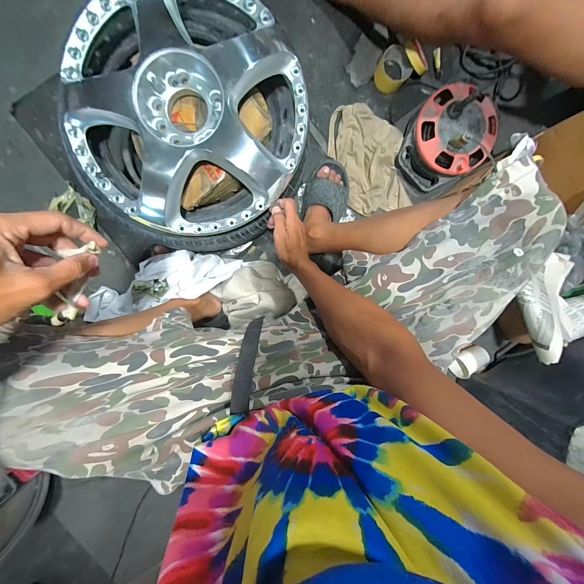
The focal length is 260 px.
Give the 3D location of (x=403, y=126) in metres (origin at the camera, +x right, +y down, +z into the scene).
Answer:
(0.304, -0.450, 0.707)

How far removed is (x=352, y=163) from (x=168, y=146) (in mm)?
454

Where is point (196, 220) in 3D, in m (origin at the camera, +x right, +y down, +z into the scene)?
(-0.200, -0.151, 0.544)

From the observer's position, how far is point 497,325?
0.776m

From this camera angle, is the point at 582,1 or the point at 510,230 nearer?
the point at 510,230

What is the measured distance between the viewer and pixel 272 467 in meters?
0.223

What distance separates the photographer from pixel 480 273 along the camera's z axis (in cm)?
33.3

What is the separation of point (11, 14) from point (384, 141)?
96.4 cm

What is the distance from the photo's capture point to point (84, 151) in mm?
486

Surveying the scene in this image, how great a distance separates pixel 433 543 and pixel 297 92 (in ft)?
2.024

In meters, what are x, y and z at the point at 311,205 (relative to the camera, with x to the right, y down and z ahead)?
(0.048, -0.210, 0.634)

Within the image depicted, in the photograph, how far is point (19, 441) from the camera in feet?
0.894

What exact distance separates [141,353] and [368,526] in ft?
0.981

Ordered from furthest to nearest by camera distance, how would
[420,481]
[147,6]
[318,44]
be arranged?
[318,44] > [147,6] > [420,481]

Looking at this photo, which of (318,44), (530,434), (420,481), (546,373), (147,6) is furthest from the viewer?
(318,44)

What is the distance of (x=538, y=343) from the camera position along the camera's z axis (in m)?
0.555

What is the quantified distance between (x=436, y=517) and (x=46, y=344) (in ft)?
1.480

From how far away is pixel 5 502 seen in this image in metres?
0.677

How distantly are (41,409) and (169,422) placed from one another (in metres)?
0.132

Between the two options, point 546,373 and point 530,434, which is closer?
point 530,434

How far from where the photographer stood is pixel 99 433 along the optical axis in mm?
295

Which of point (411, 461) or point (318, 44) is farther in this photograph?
point (318, 44)

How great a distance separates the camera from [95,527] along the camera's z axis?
2.548 ft
